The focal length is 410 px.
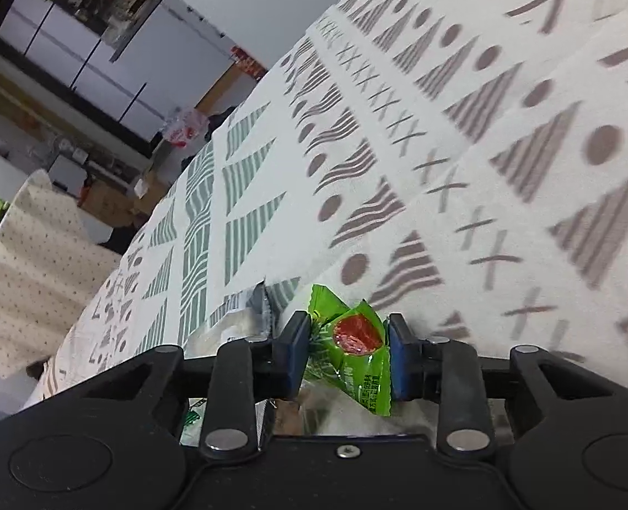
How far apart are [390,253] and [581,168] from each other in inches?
3.57

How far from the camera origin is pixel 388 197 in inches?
7.84

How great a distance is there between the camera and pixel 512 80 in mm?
163

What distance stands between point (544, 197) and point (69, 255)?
3.297 feet

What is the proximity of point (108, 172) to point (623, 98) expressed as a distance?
10.781ft

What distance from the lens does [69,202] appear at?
0.936 meters

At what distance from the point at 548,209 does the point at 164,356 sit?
13.1 centimetres

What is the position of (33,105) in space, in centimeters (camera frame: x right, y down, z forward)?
(-227.7, -112.4, 257.0)

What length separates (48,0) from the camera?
190.9 cm

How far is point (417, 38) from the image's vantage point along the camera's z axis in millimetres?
240

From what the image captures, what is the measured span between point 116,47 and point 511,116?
2797mm

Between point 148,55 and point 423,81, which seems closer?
point 423,81

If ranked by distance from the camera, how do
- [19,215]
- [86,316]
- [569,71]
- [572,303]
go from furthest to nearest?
[19,215] > [86,316] > [569,71] > [572,303]

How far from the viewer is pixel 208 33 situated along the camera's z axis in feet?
7.188

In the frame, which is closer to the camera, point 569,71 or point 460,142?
point 569,71

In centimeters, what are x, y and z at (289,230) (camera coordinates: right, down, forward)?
(-1.5, -1.5, 25.5)

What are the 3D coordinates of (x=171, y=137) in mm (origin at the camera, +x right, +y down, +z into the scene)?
(-898, -716, 2388)

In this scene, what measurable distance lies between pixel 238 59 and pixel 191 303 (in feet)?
5.142

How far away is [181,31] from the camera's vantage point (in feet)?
7.061

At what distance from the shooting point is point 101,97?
2.756m

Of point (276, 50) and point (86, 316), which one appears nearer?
point (86, 316)

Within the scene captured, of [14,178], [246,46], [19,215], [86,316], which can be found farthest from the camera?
[14,178]

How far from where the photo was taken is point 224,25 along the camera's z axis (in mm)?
1178
